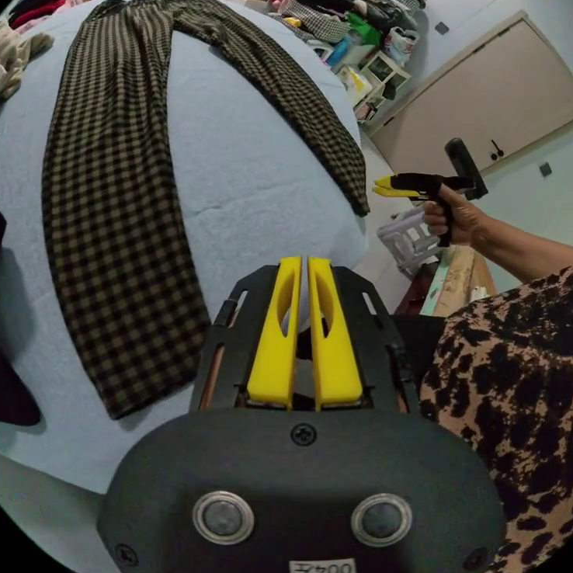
From where the picture was taken, point column 217, row 159 is about 24 centimetres away.
The depth of point column 223, row 226 exceeds that of point column 252, row 311 by 14 centimetres.
The offset in depth of point column 383, row 74 relative to point column 259, row 296 is 103 centimetres.
Depth-wise, point column 383, row 88 exceeds point column 178, row 228 by 103 centimetres.
The distance from point column 383, row 74 to point column 178, row 228 is 209 centimetres.
